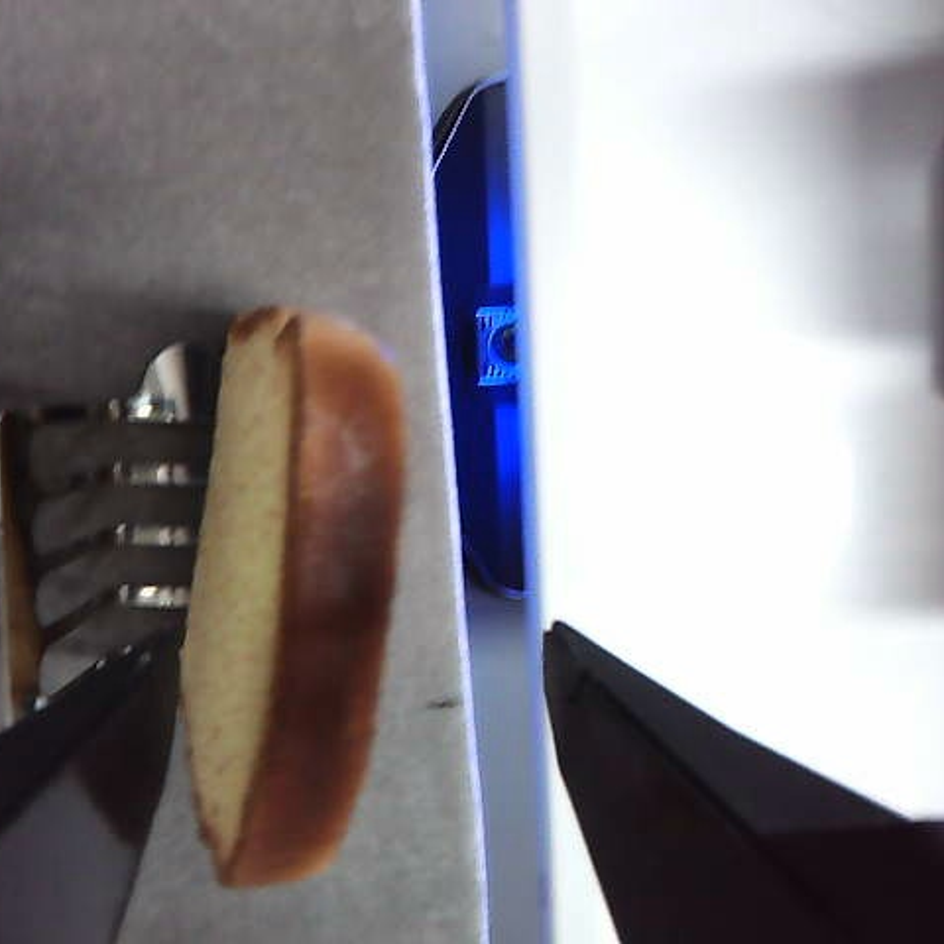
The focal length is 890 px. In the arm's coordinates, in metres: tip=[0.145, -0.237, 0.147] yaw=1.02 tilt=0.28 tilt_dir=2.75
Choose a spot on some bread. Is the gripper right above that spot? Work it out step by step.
Bread: at (299, 592)
Where the gripper would land: (365, 636)
Gap right in the image ≈ -0.010 m
Gap up in the image ≈ 0.008 m
Image right, in the arm's axes = (cos(yaw), sin(yaw)) = (cos(1.02), sin(1.02)) = (0.523, 0.852)
Image up, in the arm's axes = (-sin(yaw), cos(yaw)) = (-0.852, 0.523)
Move = gap right * image right + gap up * image up = -0.010 * (0.523, 0.852) + 0.008 * (-0.852, 0.523) = (-0.012, -0.004) m
Target = tip + move = (0.145, -0.237) + (-0.012, -0.004) = (0.133, -0.241) m
Length of the move = sqrt((-0.012)^2 + (-0.004)^2) = 0.013 m
Lined up (within 0.02 m)? 0.013 < 0.02, so yes
